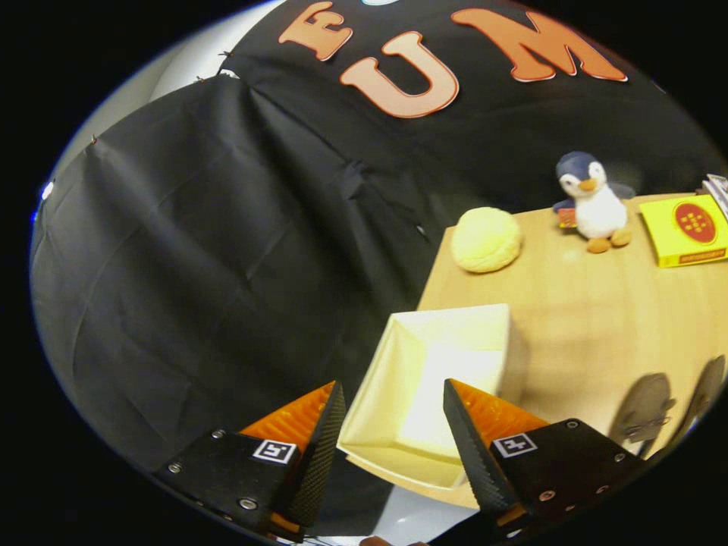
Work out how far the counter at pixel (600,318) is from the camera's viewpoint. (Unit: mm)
About 269 mm from the camera.
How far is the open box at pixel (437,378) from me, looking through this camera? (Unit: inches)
Depth: 16.6 in.
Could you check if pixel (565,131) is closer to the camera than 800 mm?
Yes.
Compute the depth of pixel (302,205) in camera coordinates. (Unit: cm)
Pixel (302,205) sits about 80.7 cm away.
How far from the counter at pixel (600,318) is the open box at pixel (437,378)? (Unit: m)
Best guess: 0.334 m.
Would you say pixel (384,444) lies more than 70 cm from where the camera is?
No.
